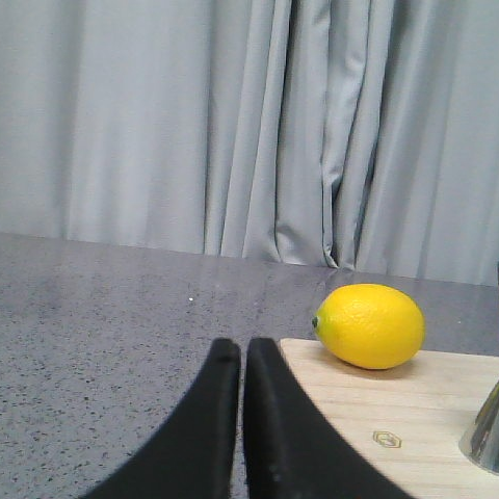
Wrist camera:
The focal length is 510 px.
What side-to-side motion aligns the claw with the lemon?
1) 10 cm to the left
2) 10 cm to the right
2) 10 cm to the right
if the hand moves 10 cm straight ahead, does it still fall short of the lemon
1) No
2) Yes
2) Yes
